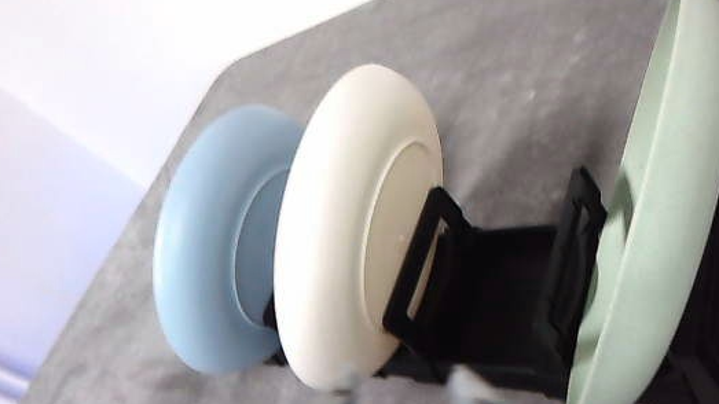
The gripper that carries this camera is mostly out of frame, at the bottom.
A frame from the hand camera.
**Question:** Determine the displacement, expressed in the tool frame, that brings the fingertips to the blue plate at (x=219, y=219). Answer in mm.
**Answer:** 114 to the left, 39 down, 252 forward

